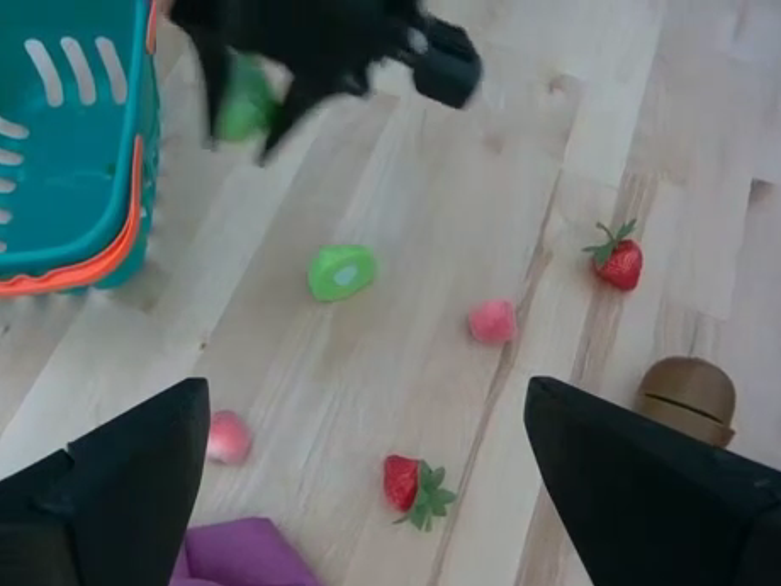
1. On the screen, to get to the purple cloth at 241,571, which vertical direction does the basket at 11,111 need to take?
down
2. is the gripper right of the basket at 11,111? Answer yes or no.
yes
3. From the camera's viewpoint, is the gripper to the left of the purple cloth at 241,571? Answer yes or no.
no
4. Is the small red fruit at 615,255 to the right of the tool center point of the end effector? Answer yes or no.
yes
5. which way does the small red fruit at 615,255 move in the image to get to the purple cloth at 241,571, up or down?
down
